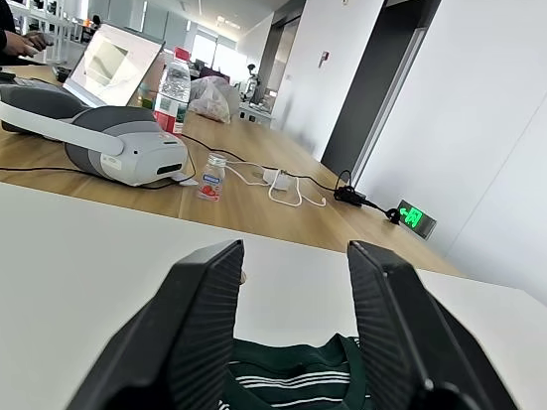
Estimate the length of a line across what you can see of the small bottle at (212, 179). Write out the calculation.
Real size ≈ 7.7 cm
Edges: (207, 199), (218, 156)
Size in pixels = √((218 − 207)² + (199 − 156)²) = 44 px
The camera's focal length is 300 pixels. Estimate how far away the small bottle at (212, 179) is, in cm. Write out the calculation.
Distance from the camera = focal length × real size ÷ size in pixels = 300 × 7.7 ÷ 44 = 52.5 cm
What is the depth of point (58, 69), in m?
0.992
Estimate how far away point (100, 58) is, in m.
0.828
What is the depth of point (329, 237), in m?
0.587
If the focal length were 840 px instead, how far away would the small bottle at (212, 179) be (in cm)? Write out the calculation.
Distance from the camera = focal length × real size ÷ size in pixels = 840 × 7.7 ÷ 44 = 147.0 cm
